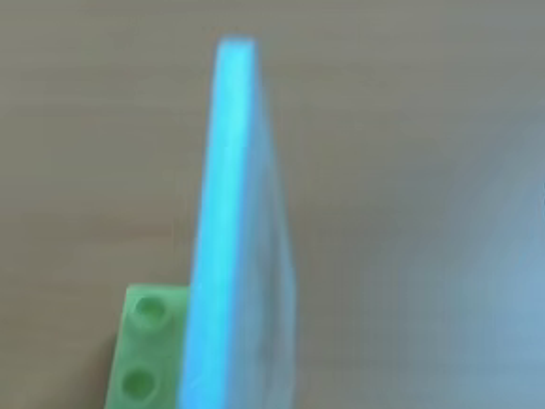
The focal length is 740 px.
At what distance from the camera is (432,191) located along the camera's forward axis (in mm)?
204

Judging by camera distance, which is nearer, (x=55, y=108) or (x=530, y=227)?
(x=530, y=227)

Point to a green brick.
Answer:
[146,366]

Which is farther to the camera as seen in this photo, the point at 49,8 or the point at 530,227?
the point at 49,8

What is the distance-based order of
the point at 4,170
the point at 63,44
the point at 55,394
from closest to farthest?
the point at 55,394, the point at 4,170, the point at 63,44

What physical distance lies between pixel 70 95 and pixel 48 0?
44mm

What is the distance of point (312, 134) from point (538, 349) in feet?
0.264

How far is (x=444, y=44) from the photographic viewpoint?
23.0 centimetres

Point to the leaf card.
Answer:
(232, 266)

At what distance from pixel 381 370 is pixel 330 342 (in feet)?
0.044

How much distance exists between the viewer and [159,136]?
0.707ft

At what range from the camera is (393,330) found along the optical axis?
18.6 cm

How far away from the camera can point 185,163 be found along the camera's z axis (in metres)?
0.211

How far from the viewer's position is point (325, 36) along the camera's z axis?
0.232 metres

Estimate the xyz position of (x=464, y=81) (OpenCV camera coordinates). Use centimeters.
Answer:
(5.7, -3.7, 22.3)

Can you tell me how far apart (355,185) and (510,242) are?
0.042 m

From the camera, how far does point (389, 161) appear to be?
209 millimetres

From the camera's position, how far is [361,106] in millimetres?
219

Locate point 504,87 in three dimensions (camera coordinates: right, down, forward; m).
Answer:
(0.068, -0.035, 0.221)
